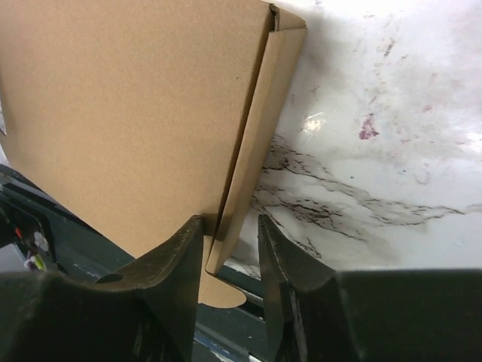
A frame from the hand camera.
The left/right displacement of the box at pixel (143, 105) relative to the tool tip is 41 mm left.
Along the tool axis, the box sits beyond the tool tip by 37 mm.
